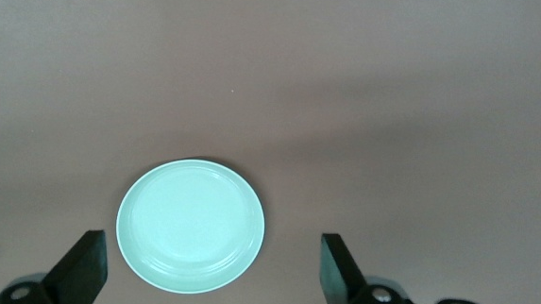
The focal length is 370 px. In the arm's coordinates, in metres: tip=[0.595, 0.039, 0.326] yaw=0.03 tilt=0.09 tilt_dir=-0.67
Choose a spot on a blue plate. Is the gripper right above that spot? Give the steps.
Blue plate: pixel (192, 215)
Where the gripper would land: (214, 111)
Error right in the image: about -0.034 m
Error up in the image: about -0.147 m
Image right, in the arm's axes = (cos(yaw), sin(yaw)) = (cos(0.03), sin(0.03)) = (1.000, 0.030)
Image up, in the arm's axes = (-sin(yaw), cos(yaw)) = (-0.030, 1.000)
Move = error right * image right + error up * image up = -0.034 * (1.000, 0.030) + (-0.147) * (-0.030, 1.000) = (-0.030, -0.148) m
New position = tip + move = (0.595, 0.039) + (-0.030, -0.148) = (0.565, -0.109) m
Length of the move = sqrt((-0.030)^2 + (-0.148)^2) = 0.151 m
Lined up (within 0.02 m)? 0.151 >= 0.02, so no
